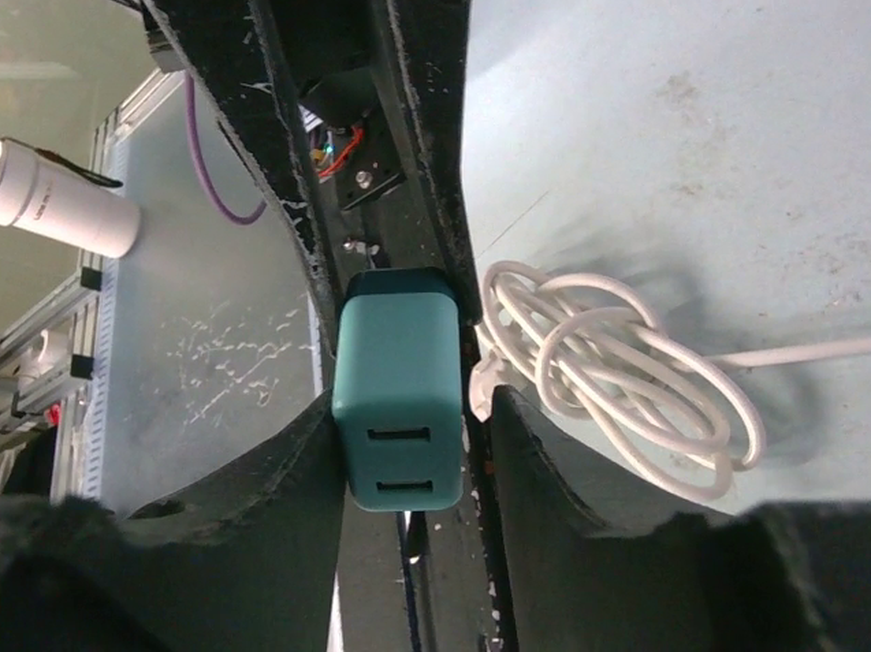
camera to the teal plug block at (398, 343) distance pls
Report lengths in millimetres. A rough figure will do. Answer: 123 mm
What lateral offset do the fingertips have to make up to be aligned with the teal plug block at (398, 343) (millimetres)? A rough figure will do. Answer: 4 mm left
